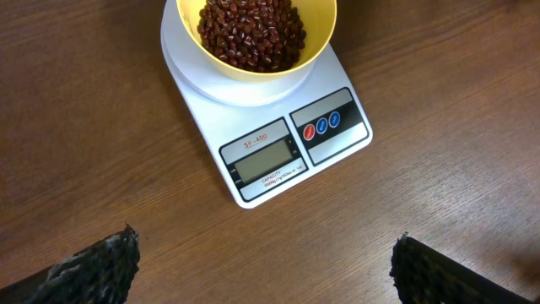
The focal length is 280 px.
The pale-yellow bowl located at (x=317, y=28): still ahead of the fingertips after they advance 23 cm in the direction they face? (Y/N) N.
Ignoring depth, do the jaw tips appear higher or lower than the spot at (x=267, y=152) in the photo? In the photo, the jaw tips appear lower than the spot at (x=267, y=152).
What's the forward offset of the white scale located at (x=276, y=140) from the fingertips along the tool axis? I'd say 16.3 cm.
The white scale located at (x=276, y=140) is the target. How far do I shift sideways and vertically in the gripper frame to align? The alignment correction needed for the white scale located at (x=276, y=140) in the gripper's own frame is 0.6 cm right and 3.0 cm down.
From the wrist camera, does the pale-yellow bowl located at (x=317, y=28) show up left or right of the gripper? It's right for the pale-yellow bowl located at (x=317, y=28).
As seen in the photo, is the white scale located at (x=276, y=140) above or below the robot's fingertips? In the photo, the white scale located at (x=276, y=140) is above the robot's fingertips.
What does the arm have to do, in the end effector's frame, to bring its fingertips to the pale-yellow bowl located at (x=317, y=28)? It's 4.0 cm right, 6.5 cm up and 18.2 cm forward.
